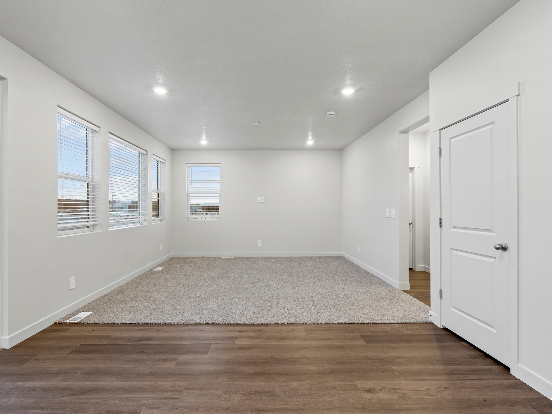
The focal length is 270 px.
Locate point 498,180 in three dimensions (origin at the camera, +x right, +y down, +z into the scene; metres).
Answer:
(1.59, -0.19, 1.99)

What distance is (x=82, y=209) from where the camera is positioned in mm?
3032

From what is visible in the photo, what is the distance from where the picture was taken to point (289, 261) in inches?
223

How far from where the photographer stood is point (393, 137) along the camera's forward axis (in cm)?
392

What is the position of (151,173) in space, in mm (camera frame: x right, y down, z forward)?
(-2366, -641, 4887)

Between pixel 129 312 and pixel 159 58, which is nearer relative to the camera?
pixel 159 58

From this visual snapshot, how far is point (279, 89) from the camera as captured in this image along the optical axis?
118 inches

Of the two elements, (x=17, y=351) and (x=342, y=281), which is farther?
(x=342, y=281)

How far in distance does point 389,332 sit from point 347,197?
3692 mm

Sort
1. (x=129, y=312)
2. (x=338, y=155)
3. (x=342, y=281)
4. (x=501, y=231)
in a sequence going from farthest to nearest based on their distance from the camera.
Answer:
(x=338, y=155) > (x=342, y=281) > (x=129, y=312) > (x=501, y=231)

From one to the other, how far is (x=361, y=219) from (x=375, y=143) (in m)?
1.43

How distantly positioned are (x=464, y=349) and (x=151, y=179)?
498 centimetres

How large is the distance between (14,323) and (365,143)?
17.0 ft

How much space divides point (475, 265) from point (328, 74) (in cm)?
214

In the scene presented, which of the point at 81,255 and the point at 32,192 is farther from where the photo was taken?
the point at 81,255

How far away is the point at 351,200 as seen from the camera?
5.65m

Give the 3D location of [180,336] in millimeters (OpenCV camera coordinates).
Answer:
(-857, 1157, 2326)

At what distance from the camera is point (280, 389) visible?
5.45 feet

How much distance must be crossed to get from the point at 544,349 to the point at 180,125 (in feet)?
15.1

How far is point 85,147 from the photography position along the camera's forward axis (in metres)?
3.14

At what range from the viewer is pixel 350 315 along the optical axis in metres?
2.86

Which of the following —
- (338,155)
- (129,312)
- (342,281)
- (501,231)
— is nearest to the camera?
(501,231)

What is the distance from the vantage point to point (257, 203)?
612 centimetres
